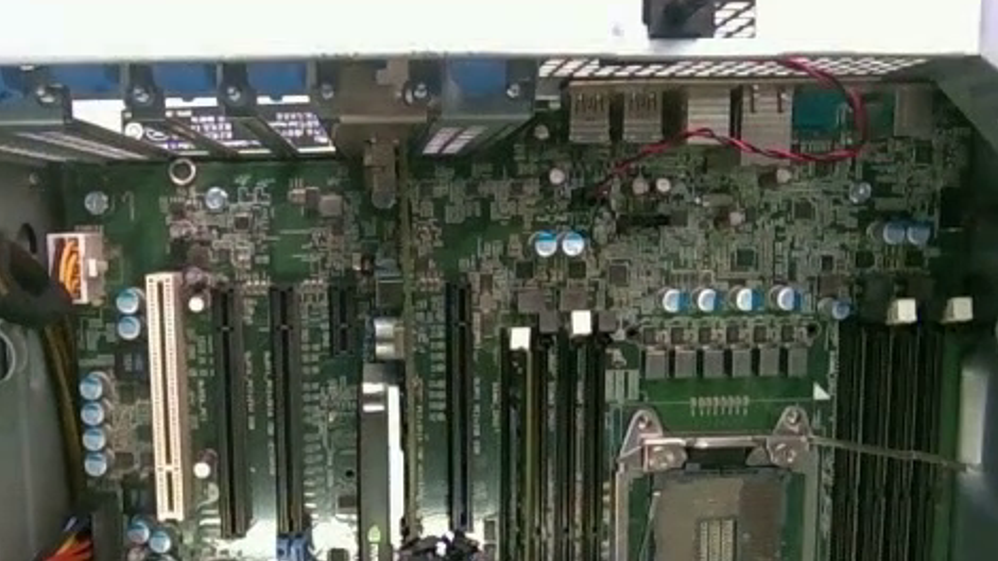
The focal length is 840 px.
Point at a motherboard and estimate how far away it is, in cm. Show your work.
Location: (580, 372)
Opposite edges: (80, 349), (944, 408)
Apparent size = sqrt((944 - 80)^2 + (408 - 349)^2) = 866 px
Real size: about 31.5 cm
Distance from the camera = focal length * real size / apparent size = 840 * 31.5 / 866 = 30.6 cm
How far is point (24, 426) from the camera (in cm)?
26.9
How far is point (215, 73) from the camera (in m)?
0.177
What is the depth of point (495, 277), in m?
0.298
